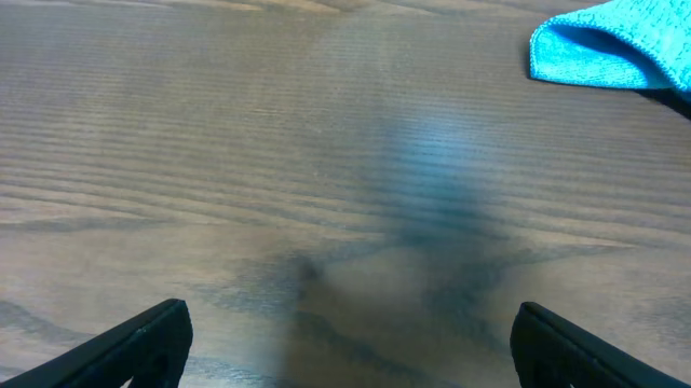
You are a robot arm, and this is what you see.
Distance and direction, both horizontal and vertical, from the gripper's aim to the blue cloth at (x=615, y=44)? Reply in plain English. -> The move is 6.9 inches right and 2.4 inches up.
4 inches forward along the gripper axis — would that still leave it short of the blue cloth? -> yes
